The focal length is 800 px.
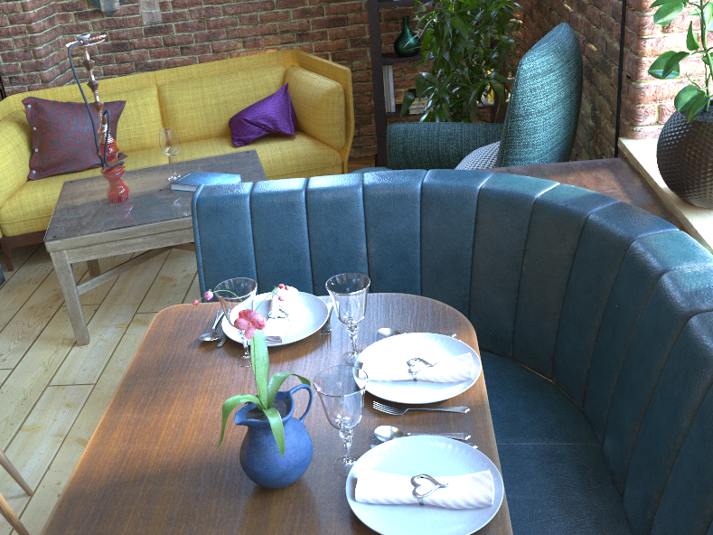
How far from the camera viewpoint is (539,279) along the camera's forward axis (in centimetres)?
217

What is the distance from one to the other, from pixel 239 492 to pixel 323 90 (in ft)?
9.76

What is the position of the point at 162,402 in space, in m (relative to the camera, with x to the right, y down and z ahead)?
(-0.43, 0.30, 1.72)

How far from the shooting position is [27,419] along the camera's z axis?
2.83m

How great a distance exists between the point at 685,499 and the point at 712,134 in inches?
33.6

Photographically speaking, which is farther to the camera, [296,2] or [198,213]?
[296,2]

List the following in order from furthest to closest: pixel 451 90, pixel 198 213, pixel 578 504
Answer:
pixel 451 90 → pixel 198 213 → pixel 578 504

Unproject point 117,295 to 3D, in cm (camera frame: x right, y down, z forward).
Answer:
(-113, 13, 368)

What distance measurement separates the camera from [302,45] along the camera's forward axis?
4.67 meters

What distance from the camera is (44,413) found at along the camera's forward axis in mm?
2860

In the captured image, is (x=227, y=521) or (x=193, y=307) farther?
(x=193, y=307)

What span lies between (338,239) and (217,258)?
0.38m

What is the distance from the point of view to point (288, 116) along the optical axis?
14.3 feet

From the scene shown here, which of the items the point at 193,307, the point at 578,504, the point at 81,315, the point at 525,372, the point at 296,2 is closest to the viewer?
the point at 578,504

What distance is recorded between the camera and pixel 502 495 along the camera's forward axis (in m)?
1.37

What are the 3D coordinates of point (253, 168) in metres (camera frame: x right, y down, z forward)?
(-0.47, -0.45, 3.57)

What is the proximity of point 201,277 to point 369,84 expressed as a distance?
2.65 metres

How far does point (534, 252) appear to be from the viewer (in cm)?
217

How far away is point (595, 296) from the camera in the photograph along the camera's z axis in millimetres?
1996

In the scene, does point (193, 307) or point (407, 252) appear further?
point (407, 252)

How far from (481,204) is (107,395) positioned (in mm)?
1591

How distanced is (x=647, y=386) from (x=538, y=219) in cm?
60

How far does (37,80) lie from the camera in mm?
4439
